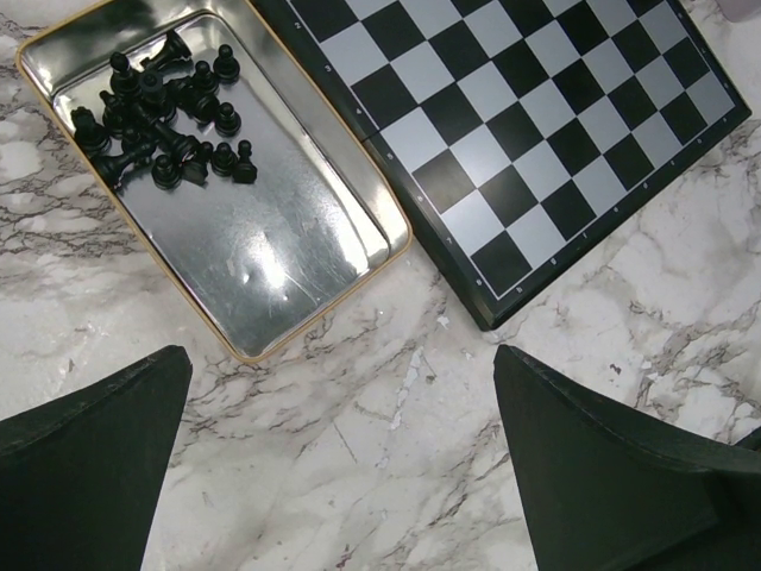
Report fingertip-to-board at (533, 110) range. Give it in cm. A rough figure will do. Don't use digits.
Twenty-seven centimetres.

What's the z-distance of the silver tray at (266, 246) from the camera (cm)? A rough figure will do. Don't use digits.
Thirty-one centimetres.

How should I move, left or right, to get my gripper in line with the silver tray at (266, 246)?
Left.

